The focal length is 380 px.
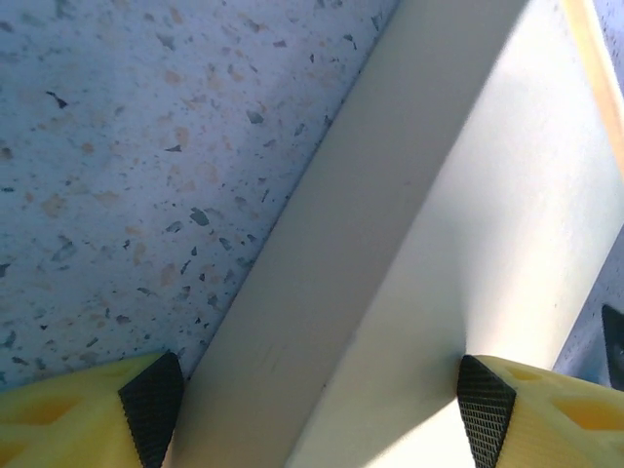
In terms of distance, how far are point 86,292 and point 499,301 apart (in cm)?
10.0

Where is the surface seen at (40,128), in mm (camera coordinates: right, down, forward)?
(-48, -19, 66)

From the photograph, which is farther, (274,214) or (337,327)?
(274,214)

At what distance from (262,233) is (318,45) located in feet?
0.160

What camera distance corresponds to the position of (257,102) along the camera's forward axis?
3.46 inches

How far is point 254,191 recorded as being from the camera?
93 millimetres

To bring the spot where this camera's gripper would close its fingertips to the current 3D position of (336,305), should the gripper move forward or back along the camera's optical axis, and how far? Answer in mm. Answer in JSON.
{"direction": "back", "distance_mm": 21}

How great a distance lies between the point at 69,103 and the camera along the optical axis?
68 mm

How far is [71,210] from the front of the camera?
0.236ft

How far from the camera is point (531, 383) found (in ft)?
0.237

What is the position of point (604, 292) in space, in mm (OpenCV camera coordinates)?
(217, 44, 278)

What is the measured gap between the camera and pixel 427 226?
72 millimetres

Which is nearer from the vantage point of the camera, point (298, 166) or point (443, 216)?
point (443, 216)

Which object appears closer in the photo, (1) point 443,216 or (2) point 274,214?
(1) point 443,216

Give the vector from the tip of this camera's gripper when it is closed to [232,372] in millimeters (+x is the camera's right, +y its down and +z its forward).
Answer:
(-19, -3, -9)

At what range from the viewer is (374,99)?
0.091 metres

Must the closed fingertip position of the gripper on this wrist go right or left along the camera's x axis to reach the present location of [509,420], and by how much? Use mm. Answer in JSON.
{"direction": "right", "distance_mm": 35}

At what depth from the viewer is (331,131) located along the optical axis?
0.098m

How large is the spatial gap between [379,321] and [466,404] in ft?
0.120

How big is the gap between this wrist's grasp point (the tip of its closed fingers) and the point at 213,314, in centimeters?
3.0

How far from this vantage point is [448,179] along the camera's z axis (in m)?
0.072

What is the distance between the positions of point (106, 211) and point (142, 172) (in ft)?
0.035

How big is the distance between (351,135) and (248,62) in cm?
2.9

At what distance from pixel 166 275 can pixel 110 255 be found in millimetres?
13

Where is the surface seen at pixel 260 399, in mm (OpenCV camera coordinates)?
(-10, 33, 75)
